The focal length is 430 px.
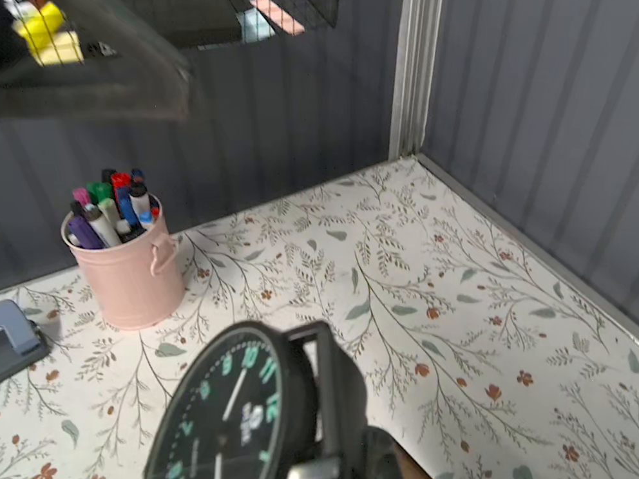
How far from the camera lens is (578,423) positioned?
0.411m

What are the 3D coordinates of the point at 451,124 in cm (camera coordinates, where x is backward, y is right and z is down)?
(-69.8, 22.4, -18.1)

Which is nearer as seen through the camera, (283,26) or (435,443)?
(435,443)

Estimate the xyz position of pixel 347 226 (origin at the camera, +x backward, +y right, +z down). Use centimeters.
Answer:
(-63.0, 4.3, -2.0)

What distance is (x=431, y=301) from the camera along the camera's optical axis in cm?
52.6

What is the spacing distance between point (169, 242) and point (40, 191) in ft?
0.705

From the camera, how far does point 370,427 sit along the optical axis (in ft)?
0.320

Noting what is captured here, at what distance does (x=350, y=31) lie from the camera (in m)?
0.652

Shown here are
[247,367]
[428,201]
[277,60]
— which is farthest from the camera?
[428,201]

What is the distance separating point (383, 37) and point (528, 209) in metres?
0.345

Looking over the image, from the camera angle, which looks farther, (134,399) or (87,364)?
(87,364)

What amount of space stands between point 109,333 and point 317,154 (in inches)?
15.94

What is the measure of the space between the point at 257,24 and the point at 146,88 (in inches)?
13.87

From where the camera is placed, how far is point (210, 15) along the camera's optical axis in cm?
41.1

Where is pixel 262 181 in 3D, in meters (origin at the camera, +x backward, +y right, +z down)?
(-0.731, -0.091, -0.093)

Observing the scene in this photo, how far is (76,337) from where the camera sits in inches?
20.23

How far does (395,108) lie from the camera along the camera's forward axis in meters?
0.770

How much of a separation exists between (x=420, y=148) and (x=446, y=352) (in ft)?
1.413

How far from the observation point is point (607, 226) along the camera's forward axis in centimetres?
50.2

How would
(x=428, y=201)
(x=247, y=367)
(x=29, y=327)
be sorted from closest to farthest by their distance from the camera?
(x=247, y=367), (x=29, y=327), (x=428, y=201)

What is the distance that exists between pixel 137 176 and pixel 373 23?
420 millimetres

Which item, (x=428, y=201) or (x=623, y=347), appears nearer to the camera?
(x=623, y=347)

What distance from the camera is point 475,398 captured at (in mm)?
436
